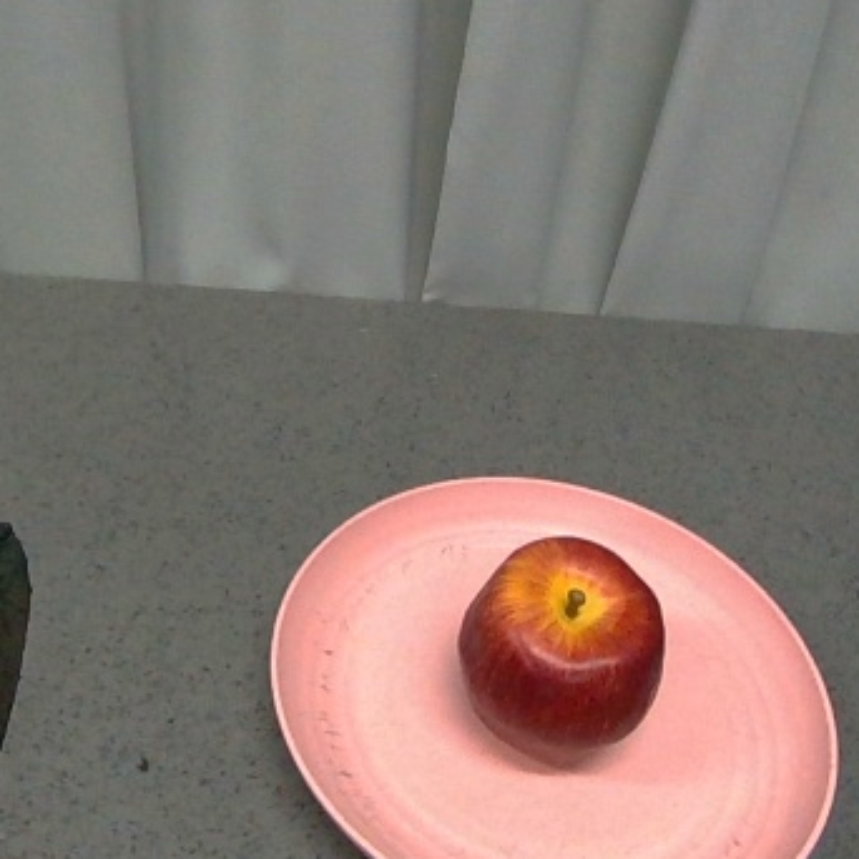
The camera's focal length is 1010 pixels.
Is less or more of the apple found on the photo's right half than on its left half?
more
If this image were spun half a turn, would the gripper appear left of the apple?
no
